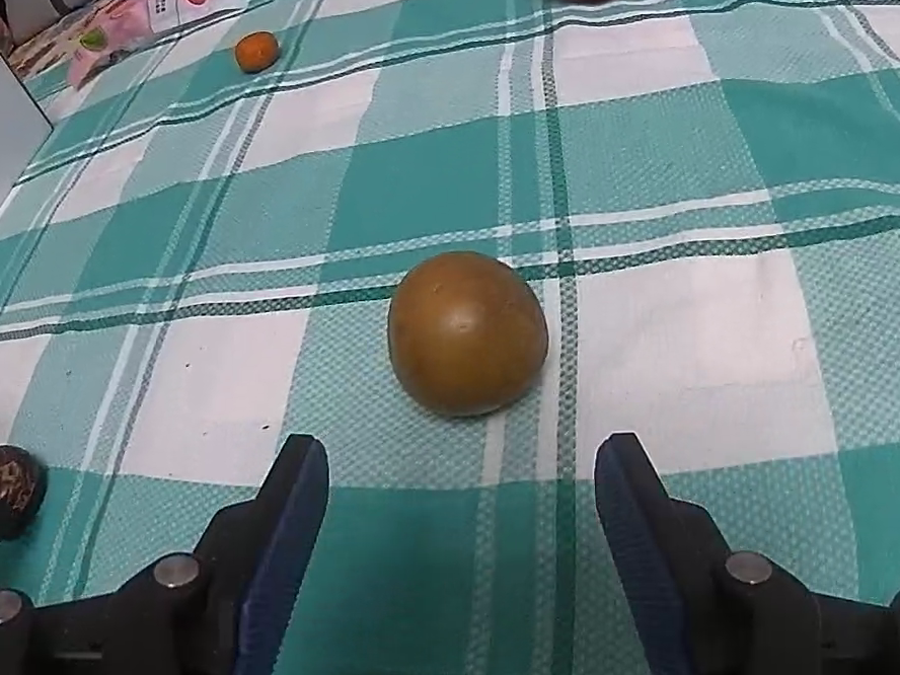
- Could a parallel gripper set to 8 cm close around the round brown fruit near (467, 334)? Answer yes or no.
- Yes
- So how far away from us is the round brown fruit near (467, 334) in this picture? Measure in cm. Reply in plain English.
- In camera coordinates, the round brown fruit near (467, 334) has a depth of 17.0 cm.
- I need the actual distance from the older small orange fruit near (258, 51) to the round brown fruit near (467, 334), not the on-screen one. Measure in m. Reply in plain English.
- Taking depth into account, the older small orange fruit near (258, 51) and the round brown fruit near (467, 334) are 0.320 m apart.
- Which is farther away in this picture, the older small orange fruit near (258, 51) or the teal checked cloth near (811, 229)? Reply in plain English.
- Of the older small orange fruit near (258, 51) and the teal checked cloth near (811, 229), the one with the larger depth is the older small orange fruit.
